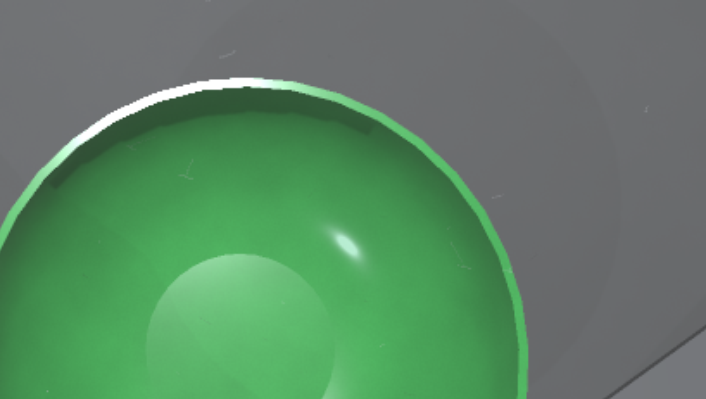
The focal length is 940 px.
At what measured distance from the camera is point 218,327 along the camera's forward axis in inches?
13.91

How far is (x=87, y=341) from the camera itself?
1.103 feet

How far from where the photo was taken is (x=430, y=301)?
34.8 cm

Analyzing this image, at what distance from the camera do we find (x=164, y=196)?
344mm

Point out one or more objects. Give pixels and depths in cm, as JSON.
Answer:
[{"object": "bowl", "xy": [252, 334], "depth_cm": 35.5}]

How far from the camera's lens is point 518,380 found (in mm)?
310

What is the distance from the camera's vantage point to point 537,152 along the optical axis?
389 millimetres

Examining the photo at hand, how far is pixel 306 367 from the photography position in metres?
0.357
